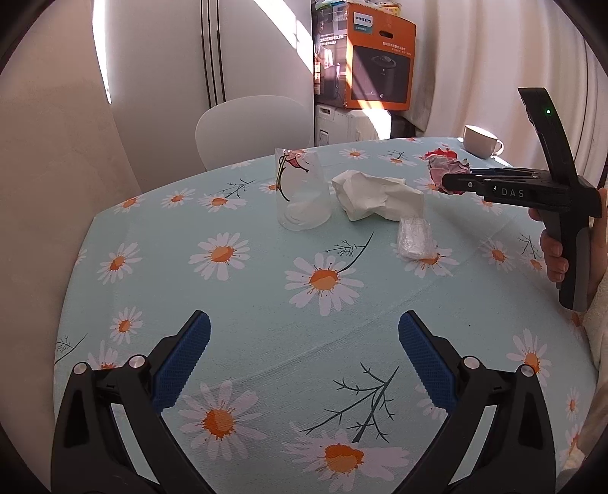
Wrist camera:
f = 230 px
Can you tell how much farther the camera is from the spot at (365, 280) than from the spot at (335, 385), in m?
0.061
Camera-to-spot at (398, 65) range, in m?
0.811
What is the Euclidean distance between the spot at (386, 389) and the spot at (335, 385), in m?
0.033
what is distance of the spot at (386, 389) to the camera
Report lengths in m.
0.121
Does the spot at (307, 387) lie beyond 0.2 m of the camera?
nope
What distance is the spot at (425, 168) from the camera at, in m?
0.363
